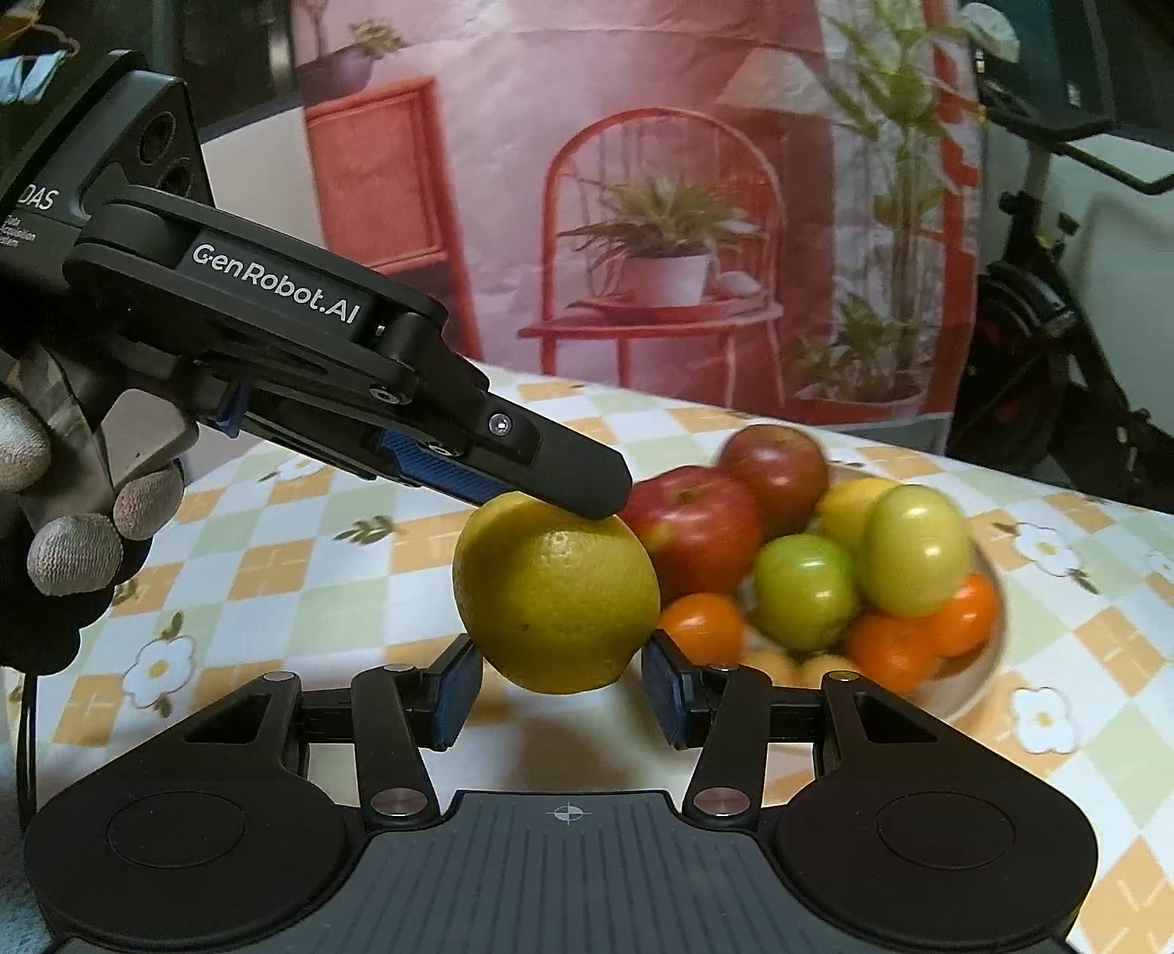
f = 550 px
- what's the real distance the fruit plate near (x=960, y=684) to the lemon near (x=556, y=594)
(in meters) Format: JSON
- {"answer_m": 0.173}
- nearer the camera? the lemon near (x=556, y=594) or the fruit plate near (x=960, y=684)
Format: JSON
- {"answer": "lemon"}
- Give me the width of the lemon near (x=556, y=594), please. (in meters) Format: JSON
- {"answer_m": 0.051}
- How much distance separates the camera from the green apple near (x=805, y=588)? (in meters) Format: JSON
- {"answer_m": 0.191}
